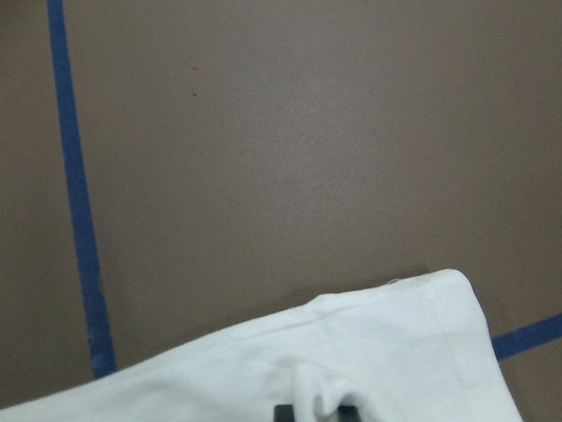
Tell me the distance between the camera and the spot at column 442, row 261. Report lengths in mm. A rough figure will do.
207
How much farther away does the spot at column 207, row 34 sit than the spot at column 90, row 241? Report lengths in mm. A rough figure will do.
63
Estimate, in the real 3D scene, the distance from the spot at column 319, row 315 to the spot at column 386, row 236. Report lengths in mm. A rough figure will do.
59
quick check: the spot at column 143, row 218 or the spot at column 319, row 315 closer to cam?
spot at column 319, row 315
